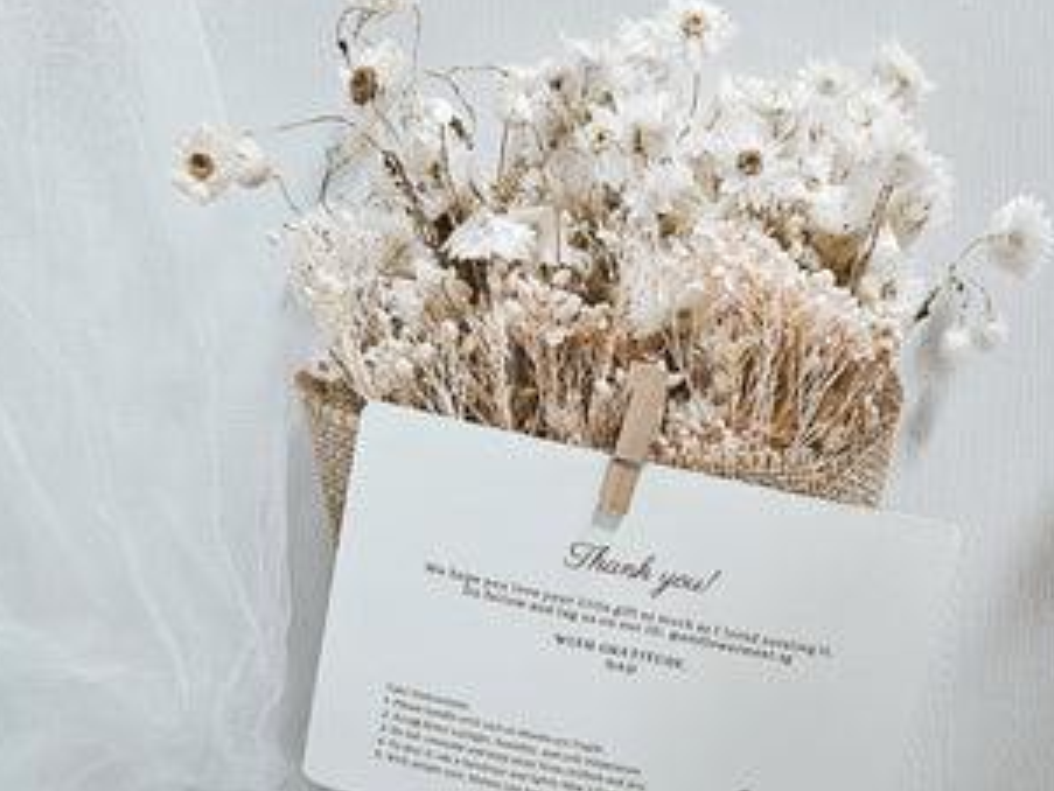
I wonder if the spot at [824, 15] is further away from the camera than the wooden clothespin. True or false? True.
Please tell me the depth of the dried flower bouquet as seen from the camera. 47.9 cm.
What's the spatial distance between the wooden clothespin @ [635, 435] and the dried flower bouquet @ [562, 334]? 2.7 cm.
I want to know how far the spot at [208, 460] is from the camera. 53.6 cm.
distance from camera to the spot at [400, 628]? 50.0 cm.
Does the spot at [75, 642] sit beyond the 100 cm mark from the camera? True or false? False.
